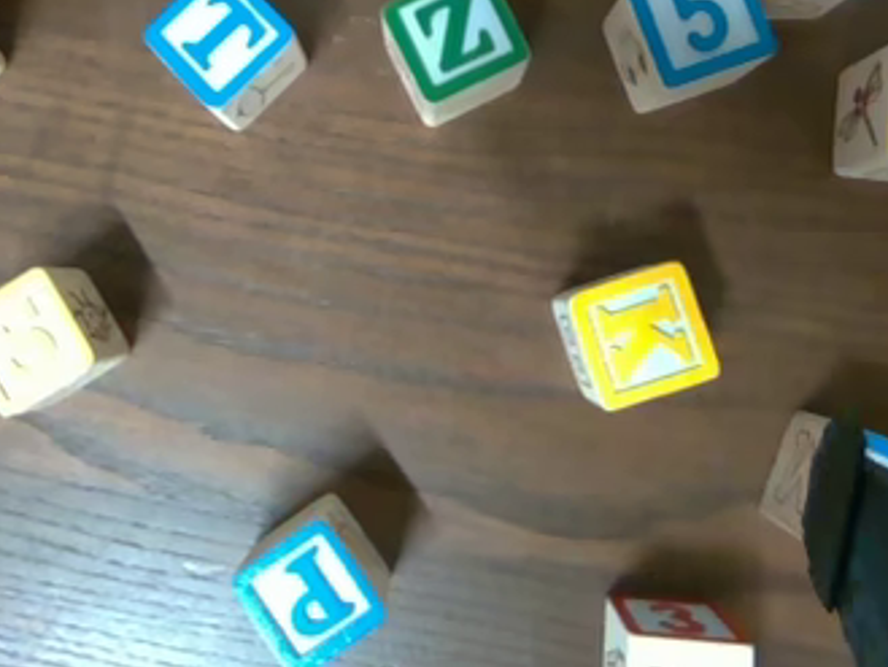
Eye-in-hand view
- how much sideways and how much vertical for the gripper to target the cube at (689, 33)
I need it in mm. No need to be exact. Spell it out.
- Right: eighty-five millimetres; up: twenty-seven millimetres
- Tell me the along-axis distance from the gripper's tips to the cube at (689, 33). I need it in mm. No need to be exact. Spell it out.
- One hundred fifty millimetres
